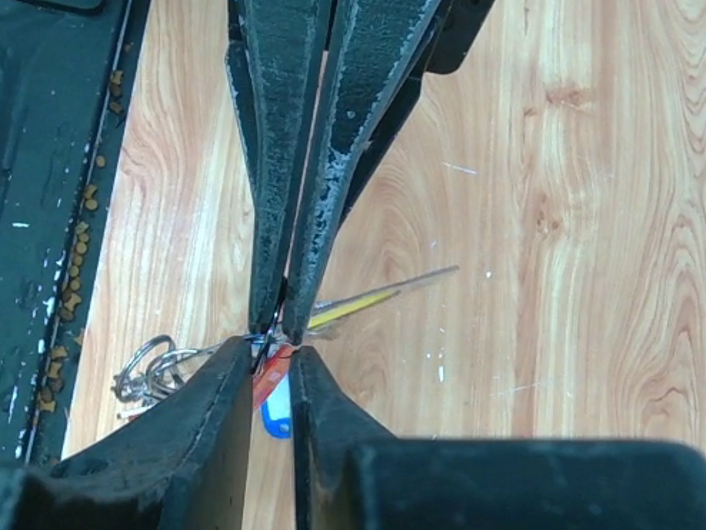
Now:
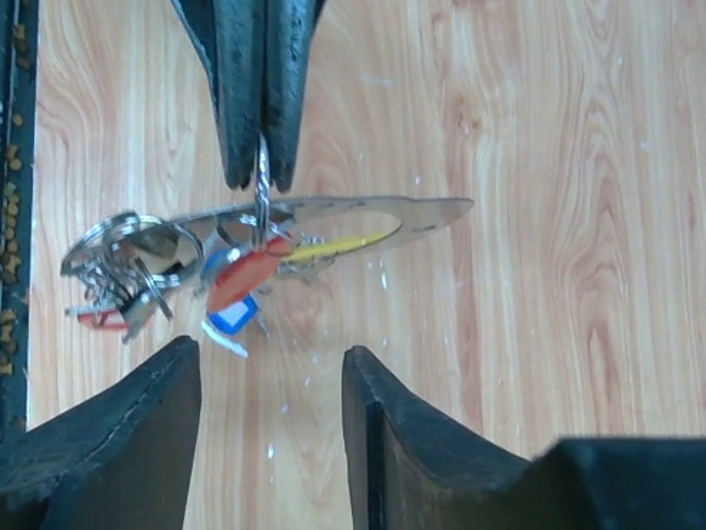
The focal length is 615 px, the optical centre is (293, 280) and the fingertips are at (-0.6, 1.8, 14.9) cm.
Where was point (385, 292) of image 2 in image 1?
[441, 385]
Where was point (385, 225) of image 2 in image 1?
[450, 316]
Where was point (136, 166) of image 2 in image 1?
[208, 223]
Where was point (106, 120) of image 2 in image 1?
[186, 174]
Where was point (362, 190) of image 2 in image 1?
[430, 277]
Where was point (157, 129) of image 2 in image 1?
[235, 188]
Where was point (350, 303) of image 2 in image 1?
[404, 391]
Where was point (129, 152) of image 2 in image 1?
[203, 208]
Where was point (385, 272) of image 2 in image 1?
[443, 365]
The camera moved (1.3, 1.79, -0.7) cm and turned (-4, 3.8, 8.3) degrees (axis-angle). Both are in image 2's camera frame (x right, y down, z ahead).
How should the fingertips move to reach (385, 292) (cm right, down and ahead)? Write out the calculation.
Same point in image 1: (441, 385)
Lens distortion: small
Corrected for the turn = (441, 385) rotated by (4, -3.8, -8.3) degrees = (408, 321)
Shift in y = 321 − 292 = 29 px
Pixels from centre = 321 − 280 = 41 px
Depth = (focal length × move down − pixels from centre × move ahead) ÷ shift = (615 × 1.79 − 41 × (-0.7)) ÷ 29 = (1100.85 − (-28.7)) ÷ 29 = 1129.55 ÷ 29 = 38.9 cm
Right of the camera = (x − centre x) × depth ÷ focal length = (385 − 293) × 38.9 ÷ 615 = 5.8 cm
Down from the camera = (y − centre y) × depth ÷ focal length = (292 − 280) × 38.9 ÷ 615 = 0.8 cm
Offset = (right, down, depth) − fingertips = (5.8, 0.8, 38.9) − (-0.6, 1.8, 14.9) = (6.4, -1.0, 24.0) cm
Between the fingers? no
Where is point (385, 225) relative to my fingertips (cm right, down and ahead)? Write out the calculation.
Same point in image 1: (450, 316)
Lens distortion: small
Corrected for the turn = (450, 316) rotated by (4, -3.8, -8.3) degrees = (408, 253)
Shift in y = 253 − 225 = 28 px
Pixels from centre = 253 − 280 = -27 px
Depth = (focal length × move down − pixels from centre × move ahead) ÷ shift = (615 × 1.79 − (-27) × (-0.7)) ÷ 28 = (1100.85 − 18.9) ÷ 28 = 1081.95 ÷ 28 = 38.6 cm
Right of the camera = (x − centre x) × depth ÷ focal length = (385 − 293) × 38.6 ÷ 615 = 5.8 cm
Down from the camera = (y − centre y) × depth ÷ focal length = (225 − 280) × 38.6 ÷ 615 = -3.5 cm
Offset = (right, down, depth) − fingertips = (5.8, -3.5, 38.6) − (-0.6, 1.8, 14.9) = (6.4, -5.3, 23.7) cm
Between the fingers? no
